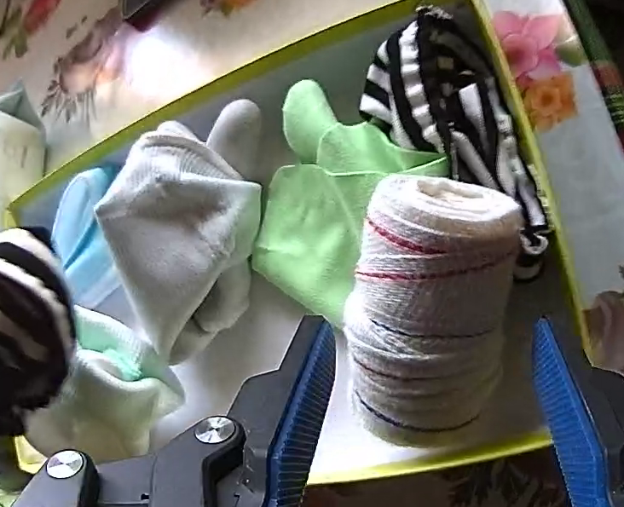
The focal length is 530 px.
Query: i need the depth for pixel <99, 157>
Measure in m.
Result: about 0.245 meters
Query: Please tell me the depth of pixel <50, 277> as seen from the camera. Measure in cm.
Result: about 12.7 centimeters
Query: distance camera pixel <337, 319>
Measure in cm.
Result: about 18.7 centimeters
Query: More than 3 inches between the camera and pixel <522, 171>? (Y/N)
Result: Y
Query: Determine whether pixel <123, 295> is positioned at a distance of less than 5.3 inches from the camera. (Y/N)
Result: N
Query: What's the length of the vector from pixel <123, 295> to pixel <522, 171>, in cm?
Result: about 18.9 centimeters
